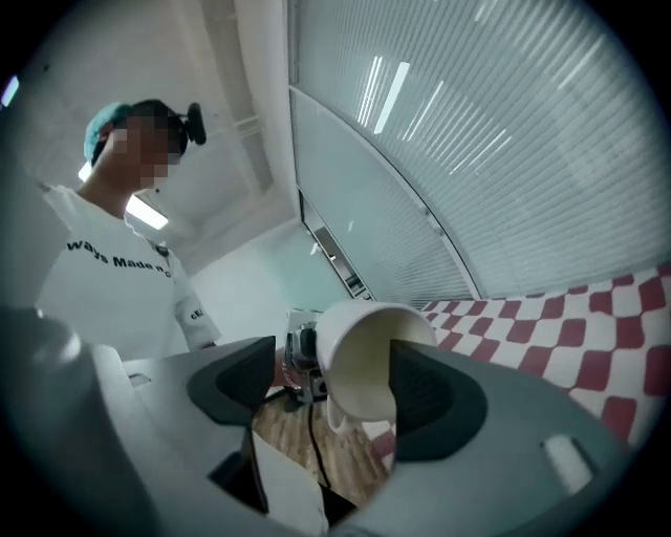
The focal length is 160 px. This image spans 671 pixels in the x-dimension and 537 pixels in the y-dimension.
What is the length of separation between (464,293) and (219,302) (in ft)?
9.724

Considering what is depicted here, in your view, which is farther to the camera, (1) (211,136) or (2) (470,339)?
(1) (211,136)

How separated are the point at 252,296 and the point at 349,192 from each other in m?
2.175

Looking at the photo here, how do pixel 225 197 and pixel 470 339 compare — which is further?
pixel 225 197

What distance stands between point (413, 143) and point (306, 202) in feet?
6.534

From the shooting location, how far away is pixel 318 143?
37.46 inches

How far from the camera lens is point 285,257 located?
259.9cm

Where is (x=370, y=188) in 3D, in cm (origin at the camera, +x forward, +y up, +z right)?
(79.5, 41.2, 20.6)

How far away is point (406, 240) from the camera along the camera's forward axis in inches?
30.51

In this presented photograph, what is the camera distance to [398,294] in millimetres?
1122

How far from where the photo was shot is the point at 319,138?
2.973 ft

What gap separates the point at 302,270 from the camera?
8.506 ft

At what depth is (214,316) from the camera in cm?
217.2

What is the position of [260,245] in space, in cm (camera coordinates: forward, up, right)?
(257.5, 32.4, -122.4)

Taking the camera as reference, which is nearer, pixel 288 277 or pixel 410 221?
pixel 410 221

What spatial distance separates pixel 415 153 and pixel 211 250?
3.230 metres

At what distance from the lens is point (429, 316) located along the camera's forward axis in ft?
2.151
